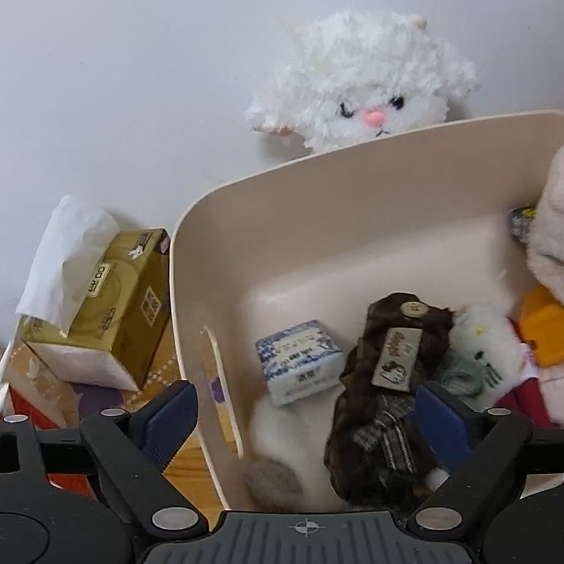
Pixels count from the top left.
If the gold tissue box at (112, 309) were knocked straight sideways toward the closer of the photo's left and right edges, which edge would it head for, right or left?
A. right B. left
B. left
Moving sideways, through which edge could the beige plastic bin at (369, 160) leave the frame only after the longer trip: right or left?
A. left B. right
A. left
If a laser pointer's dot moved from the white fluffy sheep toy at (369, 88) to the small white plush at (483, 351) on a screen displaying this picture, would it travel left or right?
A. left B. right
B. right
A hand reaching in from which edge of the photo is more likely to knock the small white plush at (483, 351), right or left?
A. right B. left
A. right
